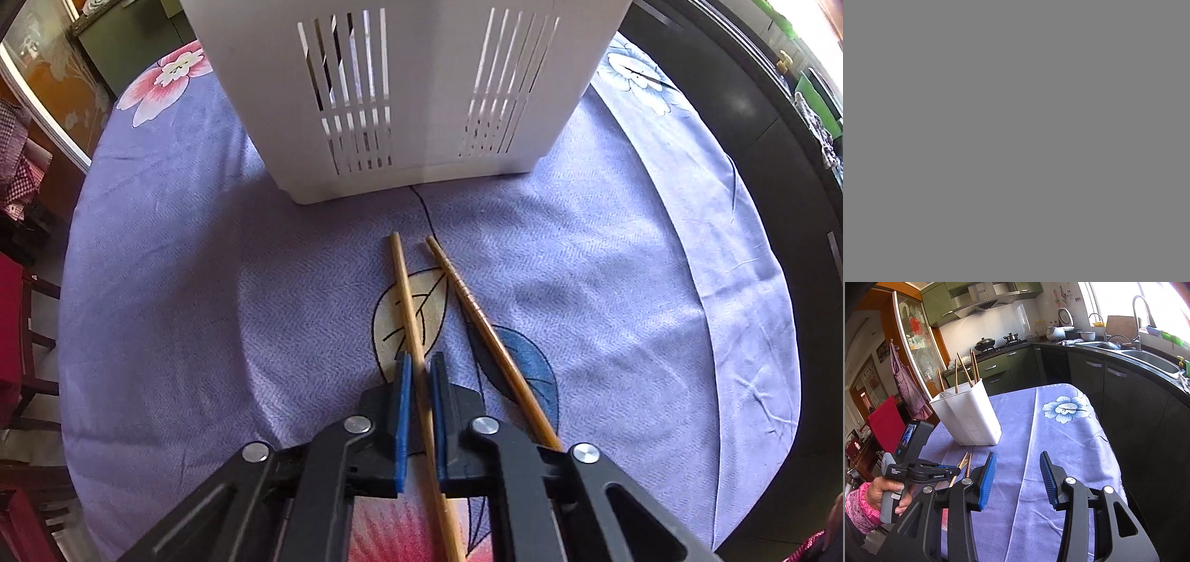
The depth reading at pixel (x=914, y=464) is 6.3in.
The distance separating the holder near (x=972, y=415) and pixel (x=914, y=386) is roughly 49.9in.
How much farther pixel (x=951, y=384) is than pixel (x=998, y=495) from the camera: 56.7in.
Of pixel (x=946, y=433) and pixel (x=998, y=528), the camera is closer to pixel (x=998, y=528).
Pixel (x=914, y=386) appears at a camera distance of 40.2in.
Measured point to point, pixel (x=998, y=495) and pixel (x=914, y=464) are 6.3in apart.
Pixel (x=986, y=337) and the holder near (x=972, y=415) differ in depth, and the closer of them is the holder near (x=972, y=415).
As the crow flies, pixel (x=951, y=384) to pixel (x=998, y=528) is 74.2in.
